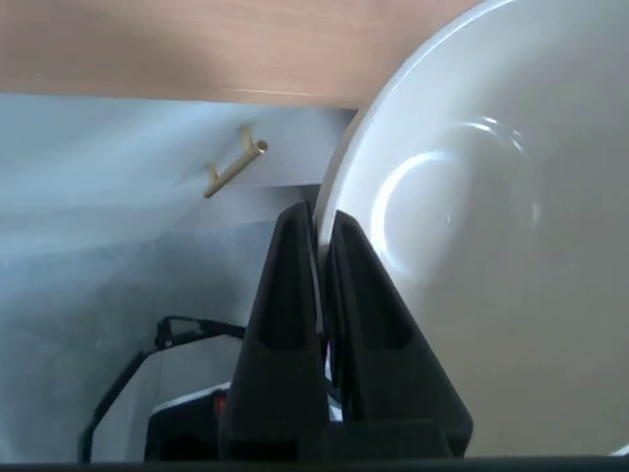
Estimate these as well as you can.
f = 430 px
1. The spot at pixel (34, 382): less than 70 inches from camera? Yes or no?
yes
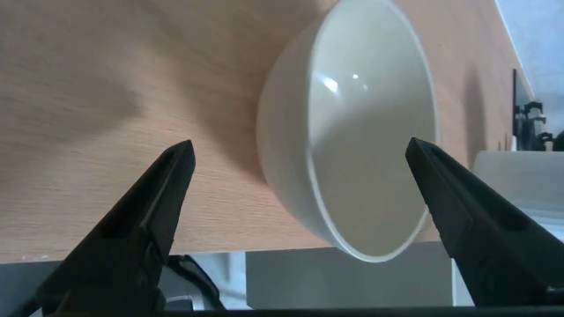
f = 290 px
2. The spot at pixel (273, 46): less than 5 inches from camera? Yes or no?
no
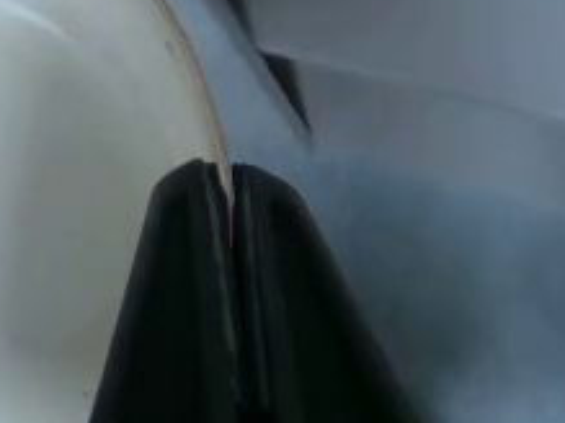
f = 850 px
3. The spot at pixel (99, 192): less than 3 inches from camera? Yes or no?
no
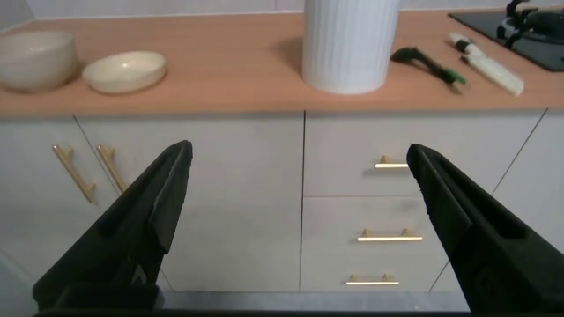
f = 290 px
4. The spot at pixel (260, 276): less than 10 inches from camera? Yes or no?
no
